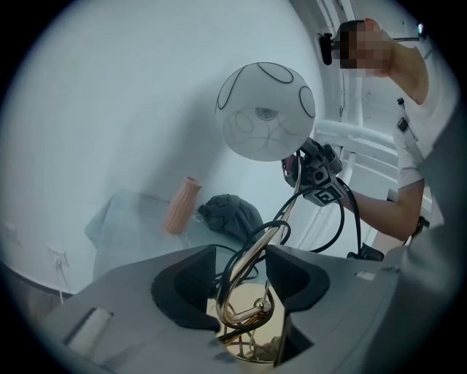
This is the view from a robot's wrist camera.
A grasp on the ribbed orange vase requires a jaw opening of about 1.9 in.
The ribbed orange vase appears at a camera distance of 8.1 in.
